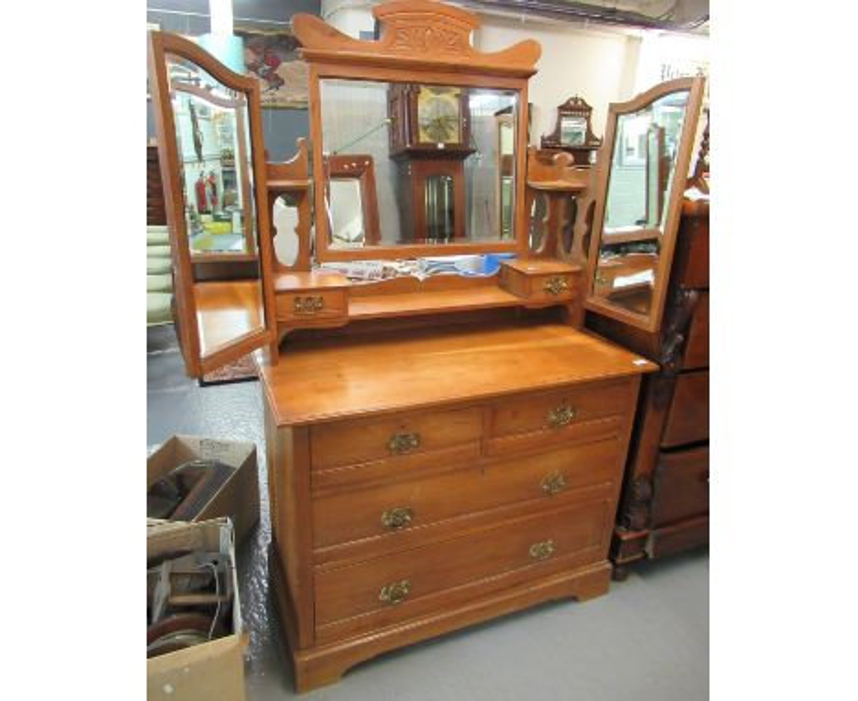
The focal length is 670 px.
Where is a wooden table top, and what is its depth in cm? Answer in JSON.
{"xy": [433, 369], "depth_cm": 171.3}
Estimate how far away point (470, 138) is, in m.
1.942
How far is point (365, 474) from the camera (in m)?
1.569
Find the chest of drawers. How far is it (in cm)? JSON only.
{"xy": [439, 483], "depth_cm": 166.3}
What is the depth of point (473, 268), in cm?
207.8
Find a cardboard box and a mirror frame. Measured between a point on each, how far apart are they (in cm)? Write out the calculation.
Cardboard box: pixel (231, 490), depth ~ 209.8 cm
Mirror frame: pixel (176, 204), depth ~ 124.6 cm
Gap across the image ~ 72.2 cm
Depth gap = 209.8 - 124.6 = 85.2 cm
Straight-line distance = sqrt(gap across the image**2 + depth gap**2) = sqrt(72.2**2 + 85.2**2) = 111.7 cm
